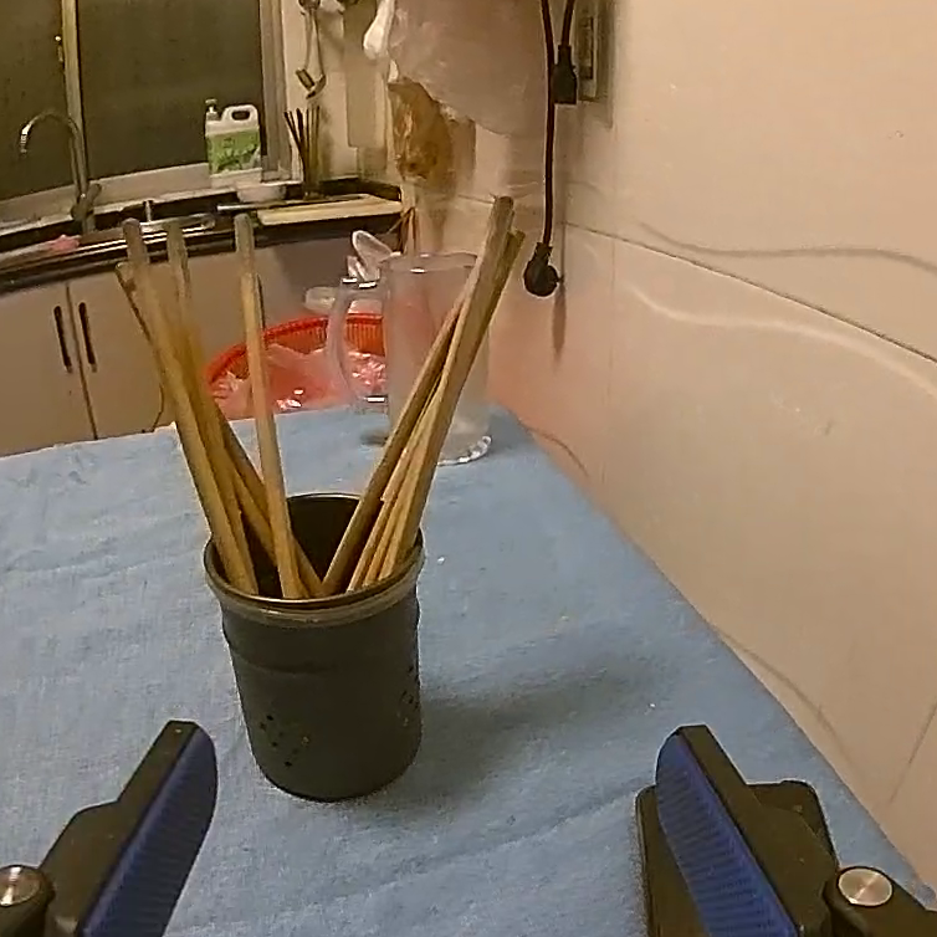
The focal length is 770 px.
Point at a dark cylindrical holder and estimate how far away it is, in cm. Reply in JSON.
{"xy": [331, 708], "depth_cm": 27.2}
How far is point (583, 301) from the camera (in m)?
0.729
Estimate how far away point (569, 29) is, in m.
0.586
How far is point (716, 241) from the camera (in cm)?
49.2
